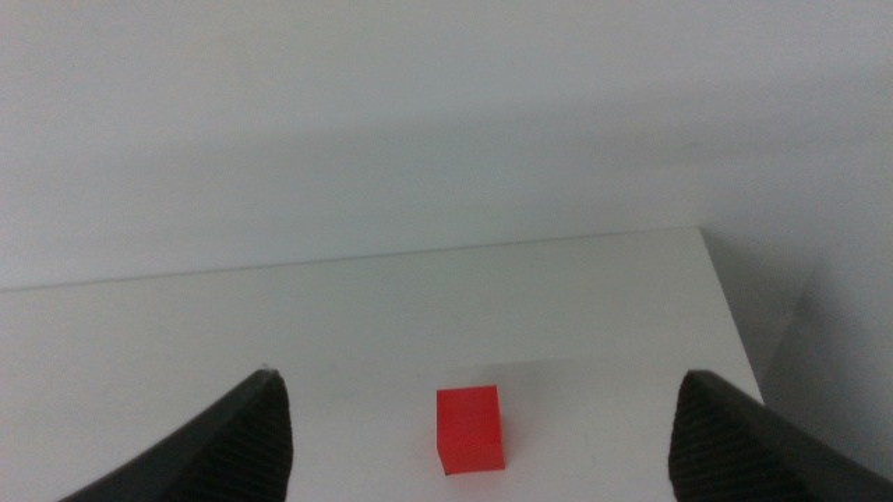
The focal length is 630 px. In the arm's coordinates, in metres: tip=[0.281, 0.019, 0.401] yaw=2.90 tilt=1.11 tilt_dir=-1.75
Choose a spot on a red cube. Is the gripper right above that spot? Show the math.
Red cube: at (469, 430)
Going straight down, the gripper lands: below the image
Error right in the image ≈ -0.032 m
Error up in the image ≈ 0.176 m
Image right, in the arm's axes = (cos(yaw), sin(yaw)) = (cos(2.90), sin(2.90)) = (-0.971, 0.239)
Image up, in the arm's axes = (-sin(yaw), cos(yaw)) = (-0.239, -0.971)
Move = error right × image right + error up × image up = -0.032 × (-0.971, 0.239) + 0.176 × (-0.239, -0.971) = (-0.011, -0.179) m
Goal = tip + move = (0.281, 0.019) + (-0.011, -0.179) = (0.270, -0.160) m
Distance to move = √((-0.011)² + (-0.179)²) = 0.179 m
Lined up (within 0.02 m)? 0.179 ≥ 0.02, so no
